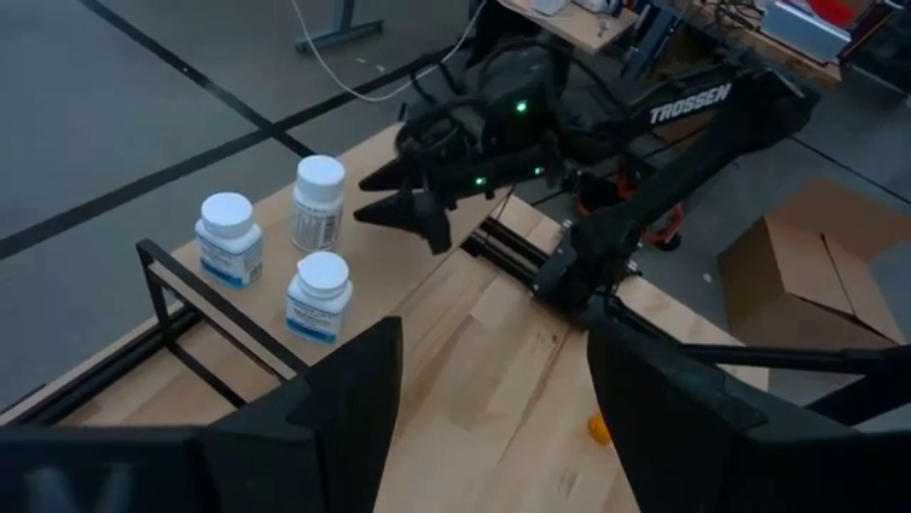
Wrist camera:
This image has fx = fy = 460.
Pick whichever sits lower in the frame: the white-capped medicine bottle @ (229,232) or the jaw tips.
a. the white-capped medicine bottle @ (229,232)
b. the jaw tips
b
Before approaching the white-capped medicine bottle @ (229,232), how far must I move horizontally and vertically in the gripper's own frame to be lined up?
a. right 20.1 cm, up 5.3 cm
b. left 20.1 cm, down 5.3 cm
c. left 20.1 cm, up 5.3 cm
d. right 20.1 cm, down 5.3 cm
b
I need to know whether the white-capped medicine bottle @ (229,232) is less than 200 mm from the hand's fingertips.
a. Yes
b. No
b
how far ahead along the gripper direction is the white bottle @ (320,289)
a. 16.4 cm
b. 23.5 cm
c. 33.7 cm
b
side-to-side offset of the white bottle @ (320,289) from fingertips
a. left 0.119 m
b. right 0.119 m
a
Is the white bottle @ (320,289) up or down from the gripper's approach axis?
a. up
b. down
b
